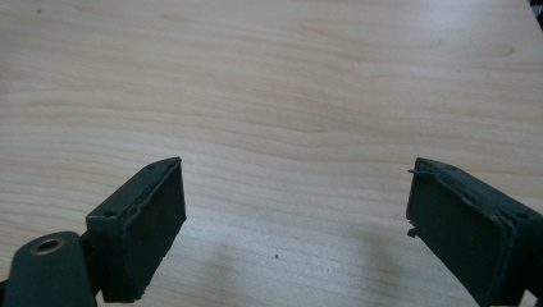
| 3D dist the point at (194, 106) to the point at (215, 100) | 14mm |
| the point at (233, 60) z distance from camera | 189mm |
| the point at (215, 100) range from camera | 169mm |
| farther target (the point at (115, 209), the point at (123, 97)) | The point at (123, 97) |
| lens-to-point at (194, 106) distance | 167mm |
